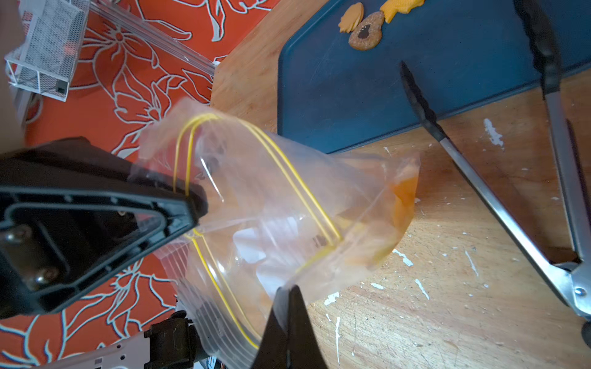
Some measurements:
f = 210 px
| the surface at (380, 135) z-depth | 27 cm. |
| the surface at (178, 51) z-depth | 74 cm. |
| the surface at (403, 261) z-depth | 23 cm. |
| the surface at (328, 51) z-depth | 36 cm. |
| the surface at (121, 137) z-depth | 62 cm. |
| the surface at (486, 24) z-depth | 21 cm. |
